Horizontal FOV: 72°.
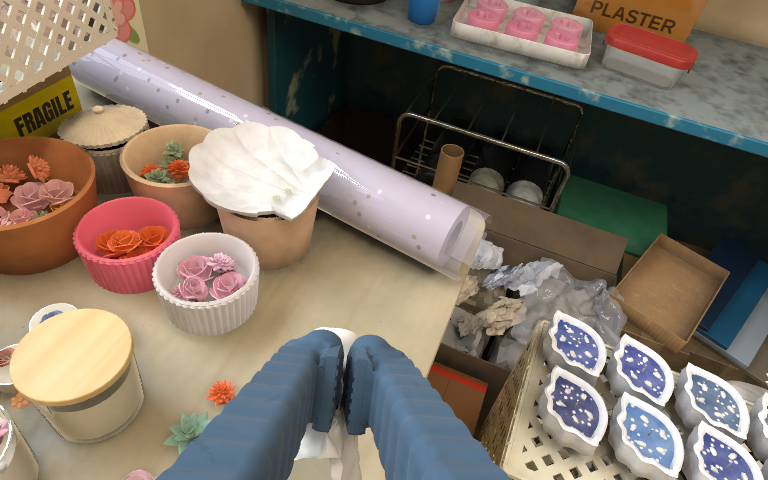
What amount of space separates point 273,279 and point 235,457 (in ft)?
1.361

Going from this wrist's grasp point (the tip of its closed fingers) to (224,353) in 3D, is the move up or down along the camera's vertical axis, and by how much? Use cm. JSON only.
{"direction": "down", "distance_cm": 2.4}

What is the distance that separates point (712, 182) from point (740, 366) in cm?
53.7

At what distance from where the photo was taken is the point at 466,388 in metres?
1.025

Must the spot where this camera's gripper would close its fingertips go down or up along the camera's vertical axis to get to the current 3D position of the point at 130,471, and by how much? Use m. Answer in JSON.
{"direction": "down", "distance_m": 0.095}

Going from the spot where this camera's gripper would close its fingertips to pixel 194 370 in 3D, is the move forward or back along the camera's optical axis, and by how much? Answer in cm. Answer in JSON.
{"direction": "forward", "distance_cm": 16.4}

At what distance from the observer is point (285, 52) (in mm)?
1325

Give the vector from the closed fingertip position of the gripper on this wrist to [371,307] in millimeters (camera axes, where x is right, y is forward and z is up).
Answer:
(10, 236, 9)

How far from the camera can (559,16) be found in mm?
1192

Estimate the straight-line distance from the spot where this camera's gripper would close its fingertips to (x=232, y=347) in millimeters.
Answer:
218

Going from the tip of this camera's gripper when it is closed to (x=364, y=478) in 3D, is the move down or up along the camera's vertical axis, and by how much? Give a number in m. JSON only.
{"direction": "down", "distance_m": 0.107}

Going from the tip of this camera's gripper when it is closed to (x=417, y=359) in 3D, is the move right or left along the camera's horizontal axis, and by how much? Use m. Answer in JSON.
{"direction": "right", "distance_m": 0.053}

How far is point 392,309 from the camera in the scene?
0.530m

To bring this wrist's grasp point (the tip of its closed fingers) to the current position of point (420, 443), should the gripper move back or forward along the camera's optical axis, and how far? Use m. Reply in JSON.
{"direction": "back", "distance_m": 0.133}

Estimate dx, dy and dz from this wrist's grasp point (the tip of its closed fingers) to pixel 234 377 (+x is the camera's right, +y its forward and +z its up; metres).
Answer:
(-0.106, 0.164, -0.042)

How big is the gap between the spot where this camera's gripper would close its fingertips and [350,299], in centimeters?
24.1

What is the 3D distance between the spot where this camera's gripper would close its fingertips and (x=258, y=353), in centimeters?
20.6

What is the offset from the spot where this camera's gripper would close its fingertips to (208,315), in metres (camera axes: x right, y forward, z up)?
(-0.127, 0.161, 0.012)

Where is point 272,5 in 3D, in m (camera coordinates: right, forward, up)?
(-0.238, 1.140, 0.501)

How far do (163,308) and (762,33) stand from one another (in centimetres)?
145.9
